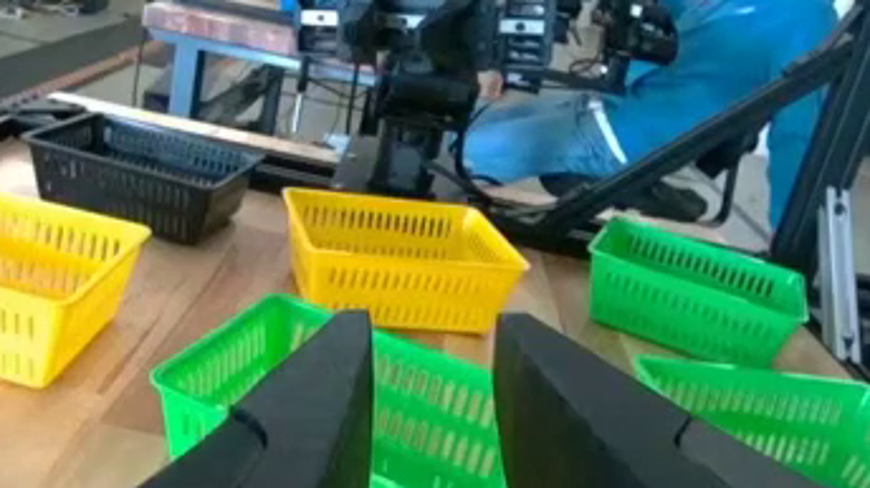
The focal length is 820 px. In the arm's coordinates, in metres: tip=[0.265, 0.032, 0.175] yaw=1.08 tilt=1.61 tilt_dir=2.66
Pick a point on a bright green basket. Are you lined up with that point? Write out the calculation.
Bright green basket: at (223, 367)
Spot straight below the gripper: below the picture
Error right in the picture: about -0.055 m
Error up in the picture: about 0.254 m
Picture right, in the arm's axes = (cos(yaw), sin(yaw)) = (cos(1.08), sin(1.08)) = (0.471, 0.882)
Picture up, in the arm's axes = (-sin(yaw), cos(yaw)) = (-0.882, 0.471)
Move = error right * picture right + error up * picture up = -0.055 * (0.471, 0.882) + 0.254 * (-0.882, 0.471) = (-0.250, 0.071) m
Target = tip + move = (0.265, 0.032) + (-0.250, 0.071) = (0.015, 0.103) m
Distance to move = sqrt((-0.250)^2 + 0.071^2) = 0.260 m
Lined up (within 0.02 m)? 0.260 >= 0.02, so no
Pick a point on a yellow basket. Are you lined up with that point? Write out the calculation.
Yellow basket: at (403, 261)
Spot straight below the gripper: below the picture
Error right in the picture: about 0.035 m
Error up in the picture: about 0.393 m
Picture right, in the arm's axes = (cos(yaw), sin(yaw)) = (cos(1.08), sin(1.08)) = (0.471, 0.882)
Picture up, in the arm's axes = (-sin(yaw), cos(yaw)) = (-0.882, 0.471)
Move = error right * picture right + error up * picture up = 0.035 * (0.471, 0.882) + 0.393 * (-0.882, 0.471) = (-0.330, 0.216) m
Target = tip + move = (0.265, 0.032) + (-0.330, 0.216) = (-0.065, 0.248) m
Distance to move = sqrt((-0.330)^2 + 0.216^2) = 0.394 m
Lined up (within 0.02 m)? 0.394 >= 0.02, so no
